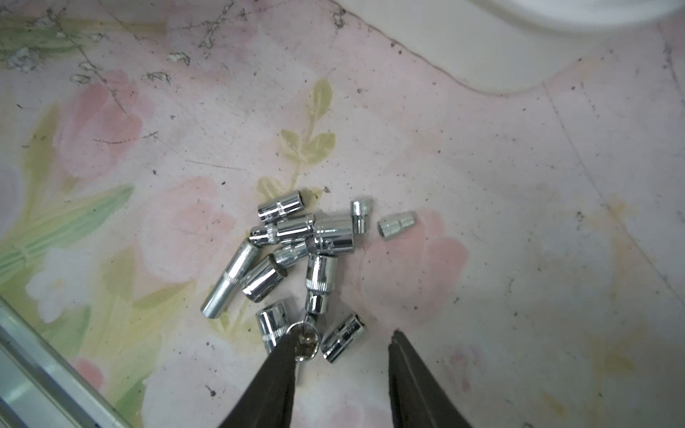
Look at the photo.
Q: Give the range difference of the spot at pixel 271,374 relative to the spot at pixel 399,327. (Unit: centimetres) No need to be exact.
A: -6
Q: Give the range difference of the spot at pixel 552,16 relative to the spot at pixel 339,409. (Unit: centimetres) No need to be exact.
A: -6
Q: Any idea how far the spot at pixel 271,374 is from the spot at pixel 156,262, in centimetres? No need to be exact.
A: 12
